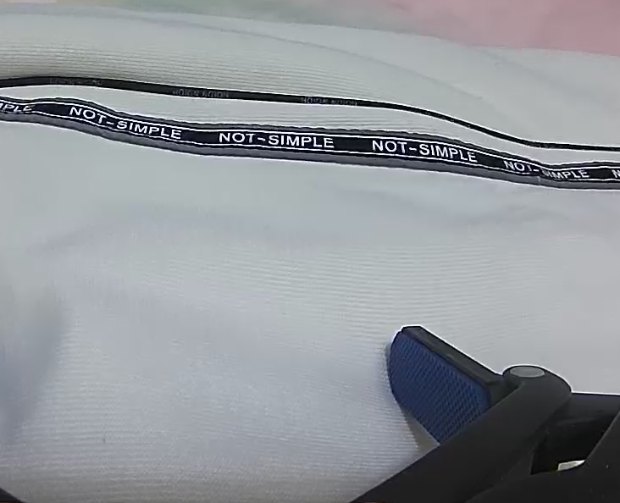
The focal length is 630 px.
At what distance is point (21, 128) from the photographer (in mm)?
199

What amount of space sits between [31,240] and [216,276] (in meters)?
0.05

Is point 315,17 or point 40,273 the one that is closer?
point 40,273

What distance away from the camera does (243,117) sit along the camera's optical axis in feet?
0.74

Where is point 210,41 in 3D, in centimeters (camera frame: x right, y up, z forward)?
(-3.8, 8.3, 24.1)

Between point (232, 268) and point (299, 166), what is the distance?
2.17 inches

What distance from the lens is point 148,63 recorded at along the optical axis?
0.23m

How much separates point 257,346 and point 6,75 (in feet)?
0.52

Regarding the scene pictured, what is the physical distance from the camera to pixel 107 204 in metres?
0.18

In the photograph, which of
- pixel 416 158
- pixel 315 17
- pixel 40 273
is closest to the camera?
pixel 40 273

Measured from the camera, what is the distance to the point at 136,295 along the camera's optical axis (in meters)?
0.16

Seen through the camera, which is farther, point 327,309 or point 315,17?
point 315,17

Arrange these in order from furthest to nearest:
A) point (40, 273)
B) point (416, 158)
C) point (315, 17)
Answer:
point (315, 17) > point (416, 158) > point (40, 273)

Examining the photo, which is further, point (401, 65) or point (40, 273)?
point (401, 65)

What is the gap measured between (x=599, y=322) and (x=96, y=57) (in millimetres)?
204

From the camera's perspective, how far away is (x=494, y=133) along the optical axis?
9.61 inches

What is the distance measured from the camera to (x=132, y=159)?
0.651ft

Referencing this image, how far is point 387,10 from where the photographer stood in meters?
0.37

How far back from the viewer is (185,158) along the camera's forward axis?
0.20m

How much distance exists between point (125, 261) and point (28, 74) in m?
0.11

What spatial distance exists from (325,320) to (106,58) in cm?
13.9

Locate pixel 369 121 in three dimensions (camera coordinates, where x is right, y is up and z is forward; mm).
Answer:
(23, 48, 235)

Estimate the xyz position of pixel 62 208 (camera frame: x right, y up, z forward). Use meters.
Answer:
(-0.073, 0.012, 0.177)
